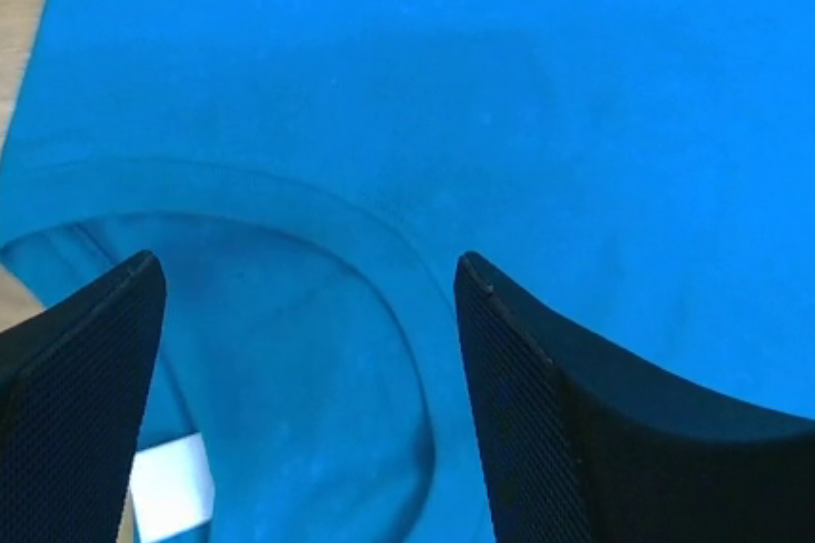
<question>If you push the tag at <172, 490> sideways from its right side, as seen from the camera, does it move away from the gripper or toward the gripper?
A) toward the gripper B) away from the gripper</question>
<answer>B</answer>
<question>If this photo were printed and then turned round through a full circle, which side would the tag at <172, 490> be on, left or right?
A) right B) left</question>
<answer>B</answer>
